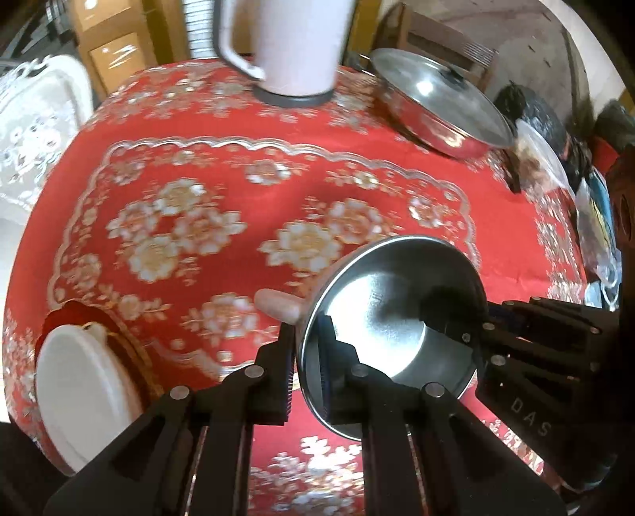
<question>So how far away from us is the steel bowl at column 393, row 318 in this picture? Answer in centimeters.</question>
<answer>I'd say 13.7 centimeters.</answer>
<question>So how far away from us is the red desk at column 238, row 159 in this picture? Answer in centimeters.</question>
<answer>I'd say 27.7 centimeters.</answer>
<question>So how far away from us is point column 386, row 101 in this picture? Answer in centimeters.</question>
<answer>I'd say 29.7 centimeters.</answer>
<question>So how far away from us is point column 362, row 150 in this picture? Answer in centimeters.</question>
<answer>I'd say 30.2 centimeters.</answer>
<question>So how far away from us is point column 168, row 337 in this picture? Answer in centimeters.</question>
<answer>I'd say 20.1 centimeters.</answer>
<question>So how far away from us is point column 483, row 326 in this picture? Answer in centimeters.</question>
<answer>I'd say 9.0 centimeters.</answer>
